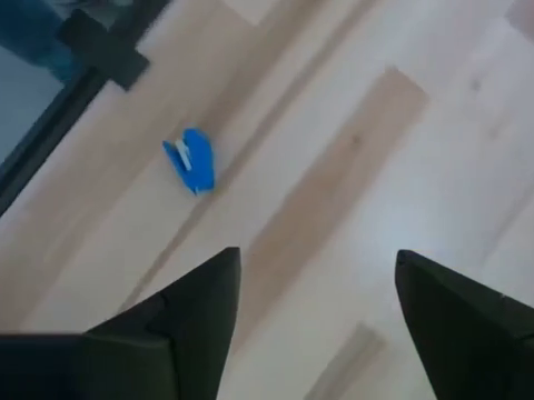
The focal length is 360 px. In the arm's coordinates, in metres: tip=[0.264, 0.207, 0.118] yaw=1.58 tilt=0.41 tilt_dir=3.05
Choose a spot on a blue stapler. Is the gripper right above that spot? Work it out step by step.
Blue stapler: at (193, 163)
Going straight down, the gripper lands at: (293, 239)
Error right in the picture ≈ -0.063 m
Error up in the picture ≈ 0.047 m
Picture right, in the arm's axes = (cos(yaw), sin(yaw)) = (cos(1.58), sin(1.58)) = (-0.009, 1.000)
Picture up, in the arm's axes = (-sin(yaw), cos(yaw)) = (-1.000, -0.009)
Move = error right * picture right + error up * picture up = -0.063 * (-0.009, 1.000) + 0.047 * (-1.000, -0.009) = (-0.046, -0.063) m
Target = tip + move = (0.264, 0.207) + (-0.046, -0.063) = (0.218, 0.144) m
Length of the move = sqrt((-0.046)^2 + (-0.063)^2) = 0.078 m
Lined up (within 0.02 m)? 0.078 >= 0.02, so no
